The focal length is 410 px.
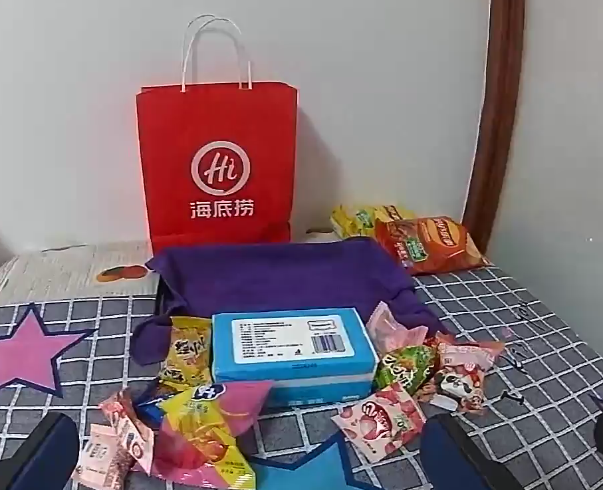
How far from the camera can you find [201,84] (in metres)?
0.608

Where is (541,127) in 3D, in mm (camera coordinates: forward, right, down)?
(699, 485, -248)

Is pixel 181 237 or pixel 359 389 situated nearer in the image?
pixel 359 389

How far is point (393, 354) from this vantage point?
408 mm

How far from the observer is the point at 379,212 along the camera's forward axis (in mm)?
736

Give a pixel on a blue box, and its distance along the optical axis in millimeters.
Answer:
(291, 354), 371 millimeters

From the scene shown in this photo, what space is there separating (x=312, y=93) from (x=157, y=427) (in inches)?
22.76

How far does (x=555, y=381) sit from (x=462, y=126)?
0.565m

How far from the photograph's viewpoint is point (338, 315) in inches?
16.90

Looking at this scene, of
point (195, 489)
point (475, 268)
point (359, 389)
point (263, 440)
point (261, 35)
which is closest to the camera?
point (195, 489)

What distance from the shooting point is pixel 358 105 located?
720mm

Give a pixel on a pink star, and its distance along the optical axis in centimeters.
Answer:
[22,354], 39.9 centimeters

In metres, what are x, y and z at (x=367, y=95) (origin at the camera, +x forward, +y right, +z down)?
(0.715, 0.125, -0.276)

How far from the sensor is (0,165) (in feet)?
1.811

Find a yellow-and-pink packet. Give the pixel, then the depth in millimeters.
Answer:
(208, 437), 286 millimeters

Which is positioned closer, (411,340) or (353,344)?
(353,344)

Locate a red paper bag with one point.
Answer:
(218, 164)

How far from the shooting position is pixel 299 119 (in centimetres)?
69.8

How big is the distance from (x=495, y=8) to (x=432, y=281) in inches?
23.37

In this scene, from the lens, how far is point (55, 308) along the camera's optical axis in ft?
1.570

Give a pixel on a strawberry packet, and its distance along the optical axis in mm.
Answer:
[387, 423], 350 mm

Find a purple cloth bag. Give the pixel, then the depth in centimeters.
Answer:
(278, 274), 60.6 centimeters

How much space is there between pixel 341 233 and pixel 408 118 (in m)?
0.269
